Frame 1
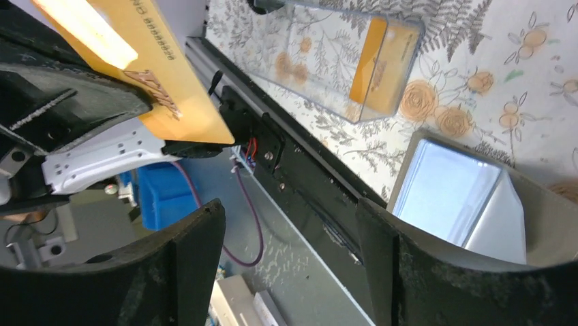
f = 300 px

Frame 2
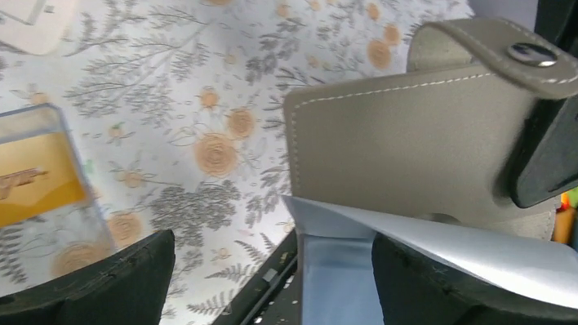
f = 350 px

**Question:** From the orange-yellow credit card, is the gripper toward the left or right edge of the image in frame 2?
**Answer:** Right

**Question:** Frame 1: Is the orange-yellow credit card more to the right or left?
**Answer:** Right

